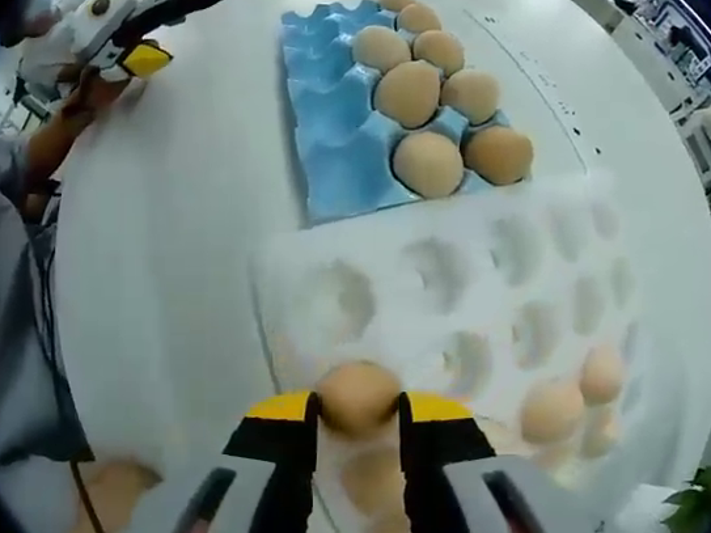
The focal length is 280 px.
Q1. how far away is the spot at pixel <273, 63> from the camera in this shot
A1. The depth is 20.1 cm.

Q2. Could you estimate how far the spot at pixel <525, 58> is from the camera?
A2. The spot at pixel <525, 58> sits about 21.3 cm away.

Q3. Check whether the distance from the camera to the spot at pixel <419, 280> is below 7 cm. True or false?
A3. False

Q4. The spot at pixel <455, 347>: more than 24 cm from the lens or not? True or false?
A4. False

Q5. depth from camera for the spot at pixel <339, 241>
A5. Approximately 14.1 cm.

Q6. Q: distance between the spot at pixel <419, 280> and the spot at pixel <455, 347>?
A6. That's roughly 3.9 cm.

